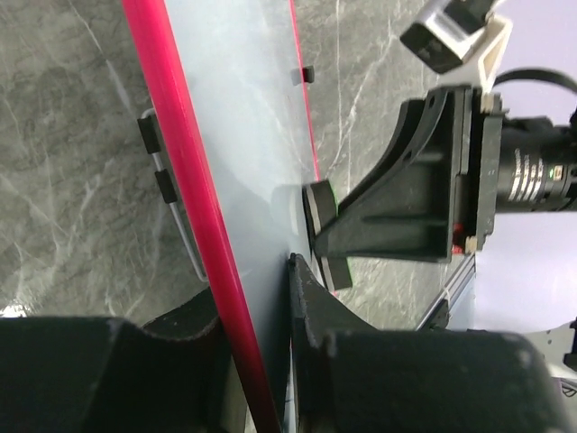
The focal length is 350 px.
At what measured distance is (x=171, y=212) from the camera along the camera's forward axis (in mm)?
287

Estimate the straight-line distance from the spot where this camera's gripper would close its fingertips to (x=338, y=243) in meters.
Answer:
0.080

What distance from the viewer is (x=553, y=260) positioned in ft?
2.502

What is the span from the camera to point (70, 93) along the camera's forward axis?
8.86 inches

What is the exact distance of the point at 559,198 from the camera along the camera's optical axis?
21.0 cm

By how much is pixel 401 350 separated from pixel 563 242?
0.903 meters

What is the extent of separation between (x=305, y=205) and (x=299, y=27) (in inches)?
9.20

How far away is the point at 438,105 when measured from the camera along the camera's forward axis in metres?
0.192

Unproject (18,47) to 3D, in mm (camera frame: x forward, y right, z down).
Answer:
(204, -157, -100)

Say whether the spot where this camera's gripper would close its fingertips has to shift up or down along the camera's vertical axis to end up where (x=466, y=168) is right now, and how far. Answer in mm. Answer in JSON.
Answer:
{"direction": "up", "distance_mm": 46}

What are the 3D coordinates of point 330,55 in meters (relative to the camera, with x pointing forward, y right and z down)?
(0.398, 0.049, -0.185)

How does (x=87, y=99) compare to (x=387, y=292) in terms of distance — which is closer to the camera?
(x=87, y=99)

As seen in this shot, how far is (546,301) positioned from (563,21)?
58.9 centimetres

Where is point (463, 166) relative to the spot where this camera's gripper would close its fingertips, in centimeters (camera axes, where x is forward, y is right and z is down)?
(4.5, 10.4, -4.7)

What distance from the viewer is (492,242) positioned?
33.03 inches

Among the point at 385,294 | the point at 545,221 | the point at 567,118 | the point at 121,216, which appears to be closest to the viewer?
the point at 121,216

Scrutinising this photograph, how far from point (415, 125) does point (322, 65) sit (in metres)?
0.193

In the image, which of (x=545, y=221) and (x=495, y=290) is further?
(x=495, y=290)

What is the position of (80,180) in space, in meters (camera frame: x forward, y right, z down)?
(0.236, -0.139, -0.026)

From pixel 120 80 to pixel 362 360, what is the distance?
26.9 centimetres

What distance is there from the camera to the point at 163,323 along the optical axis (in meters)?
0.075

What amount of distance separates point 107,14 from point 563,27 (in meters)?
0.703

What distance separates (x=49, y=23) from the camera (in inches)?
8.35

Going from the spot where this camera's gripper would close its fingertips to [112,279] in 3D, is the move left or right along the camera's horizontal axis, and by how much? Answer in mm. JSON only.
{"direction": "left", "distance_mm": 124}

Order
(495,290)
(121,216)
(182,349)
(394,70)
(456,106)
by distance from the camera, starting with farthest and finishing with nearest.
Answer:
(495,290) > (394,70) > (121,216) > (456,106) > (182,349)

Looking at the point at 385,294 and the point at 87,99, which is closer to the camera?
the point at 87,99

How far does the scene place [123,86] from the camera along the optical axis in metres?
0.247
